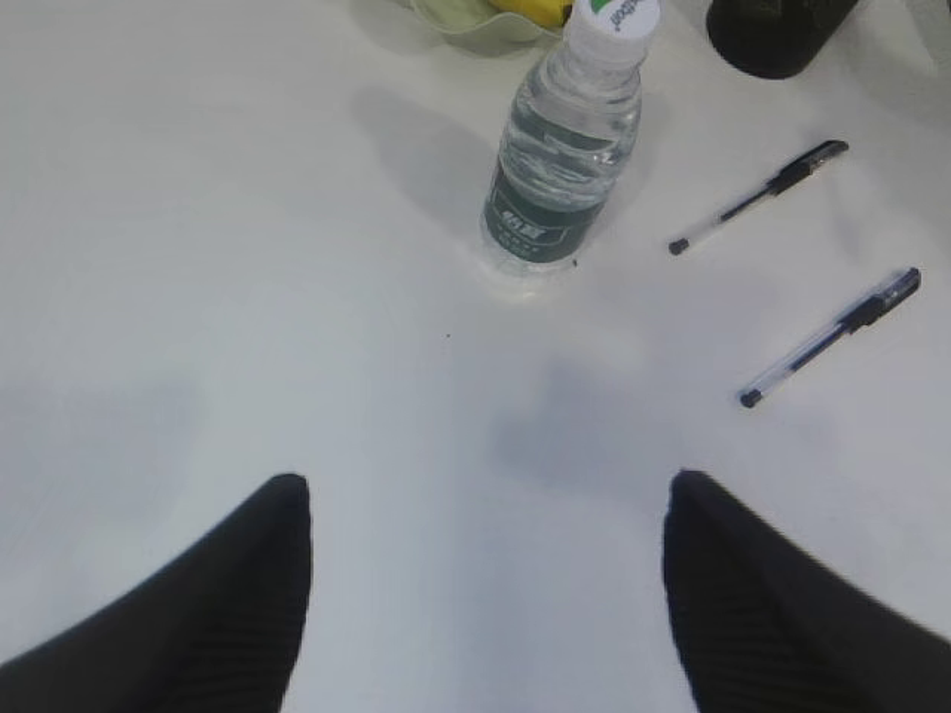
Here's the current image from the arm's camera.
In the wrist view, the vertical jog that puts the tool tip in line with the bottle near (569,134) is 40 millimeters up.
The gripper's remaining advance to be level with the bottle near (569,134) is 216 millimeters.
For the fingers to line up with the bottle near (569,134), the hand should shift 36 millimeters right.
